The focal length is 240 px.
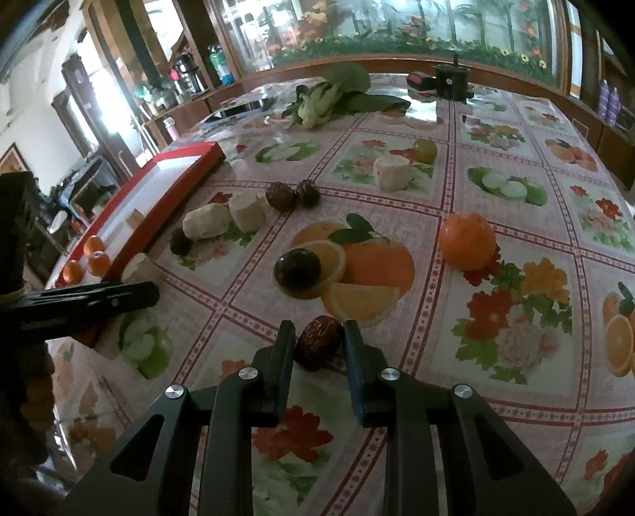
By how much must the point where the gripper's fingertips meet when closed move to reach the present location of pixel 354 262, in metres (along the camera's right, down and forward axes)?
(0.023, -0.038, 0.023)

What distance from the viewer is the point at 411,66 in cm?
75.0

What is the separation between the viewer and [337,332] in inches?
4.49

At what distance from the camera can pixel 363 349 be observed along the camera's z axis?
93 mm

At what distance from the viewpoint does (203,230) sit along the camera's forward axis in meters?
0.184

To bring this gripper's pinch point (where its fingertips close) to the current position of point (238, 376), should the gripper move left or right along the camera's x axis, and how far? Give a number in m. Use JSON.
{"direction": "left", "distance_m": 0.028}

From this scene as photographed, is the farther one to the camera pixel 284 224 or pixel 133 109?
pixel 133 109

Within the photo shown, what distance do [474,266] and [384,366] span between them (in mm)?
80

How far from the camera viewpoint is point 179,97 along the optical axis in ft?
3.874

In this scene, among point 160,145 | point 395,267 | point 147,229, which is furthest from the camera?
point 160,145

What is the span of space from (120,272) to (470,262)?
288 mm

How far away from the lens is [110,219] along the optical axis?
29.5cm

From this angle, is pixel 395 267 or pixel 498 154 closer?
pixel 395 267

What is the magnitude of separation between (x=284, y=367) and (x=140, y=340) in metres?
0.149

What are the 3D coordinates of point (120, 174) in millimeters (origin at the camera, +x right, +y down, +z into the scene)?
(-2966, -1376, 2612)

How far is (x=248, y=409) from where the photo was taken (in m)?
0.065

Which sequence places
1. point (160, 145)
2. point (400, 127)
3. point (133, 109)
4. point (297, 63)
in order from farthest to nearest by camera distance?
point (160, 145)
point (133, 109)
point (297, 63)
point (400, 127)

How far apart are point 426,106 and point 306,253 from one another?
31.9 cm

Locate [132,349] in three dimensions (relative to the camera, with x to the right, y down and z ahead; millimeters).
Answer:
(-150, 69, 149)

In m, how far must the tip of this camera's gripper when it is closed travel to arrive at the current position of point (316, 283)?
0.033

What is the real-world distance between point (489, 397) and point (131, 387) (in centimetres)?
23.3

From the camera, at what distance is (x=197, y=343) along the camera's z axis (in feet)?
0.466

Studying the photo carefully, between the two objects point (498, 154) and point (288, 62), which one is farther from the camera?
point (288, 62)

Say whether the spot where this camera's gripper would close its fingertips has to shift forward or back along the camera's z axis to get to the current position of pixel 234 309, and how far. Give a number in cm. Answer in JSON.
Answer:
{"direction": "forward", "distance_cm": 2.2}

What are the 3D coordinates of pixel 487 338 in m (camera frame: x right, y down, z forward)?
(0.092, 0.040, 0.103)

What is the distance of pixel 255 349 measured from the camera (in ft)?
0.434

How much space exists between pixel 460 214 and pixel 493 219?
54mm
